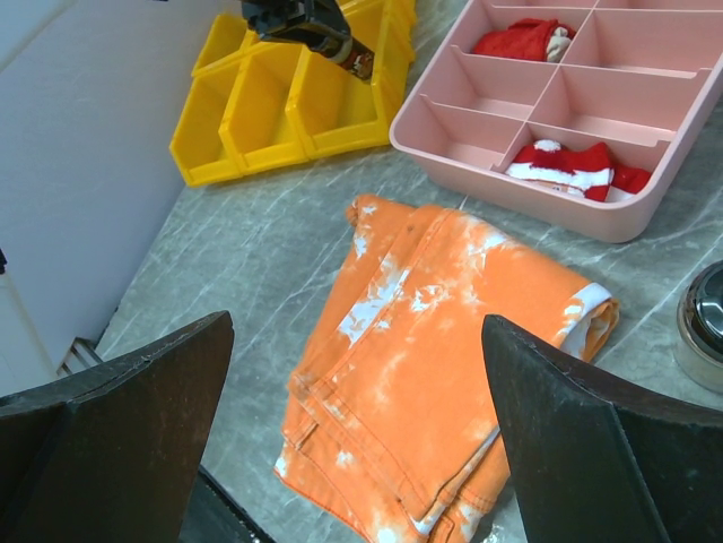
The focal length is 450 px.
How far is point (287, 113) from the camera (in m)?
0.540
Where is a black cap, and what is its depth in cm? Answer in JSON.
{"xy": [704, 299], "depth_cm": 23.3}
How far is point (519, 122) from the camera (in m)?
0.382
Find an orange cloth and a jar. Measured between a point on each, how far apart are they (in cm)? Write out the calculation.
Orange cloth: at (392, 444), depth ≈ 36.7 cm
Jar: at (698, 353), depth ≈ 24.7 cm
Offset across the image ≈ 19.2 cm
Depth offset = 36.7 - 24.7 = 12.0 cm
Straight-line distance = √(offset across the image² + depth offset²) = √(19.2² + 12.0²) = 22.6 cm
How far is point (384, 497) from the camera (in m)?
0.354
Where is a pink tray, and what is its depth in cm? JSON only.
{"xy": [636, 82], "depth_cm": 34.8}
